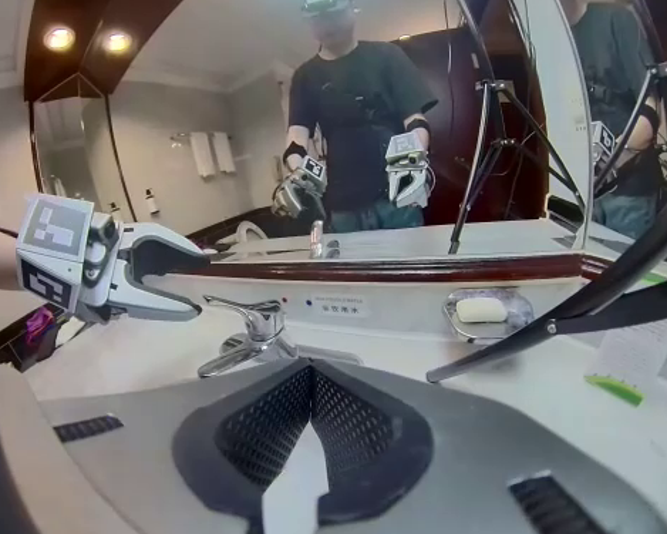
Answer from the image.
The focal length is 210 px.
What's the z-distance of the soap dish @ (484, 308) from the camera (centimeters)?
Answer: 22.6 cm
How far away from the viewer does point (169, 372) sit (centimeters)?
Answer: 32.5 cm
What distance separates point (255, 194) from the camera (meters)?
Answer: 1.958 m
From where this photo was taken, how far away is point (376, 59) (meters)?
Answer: 0.571 m
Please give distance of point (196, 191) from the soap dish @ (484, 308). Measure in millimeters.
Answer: 1821 mm
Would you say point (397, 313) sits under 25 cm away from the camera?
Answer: no
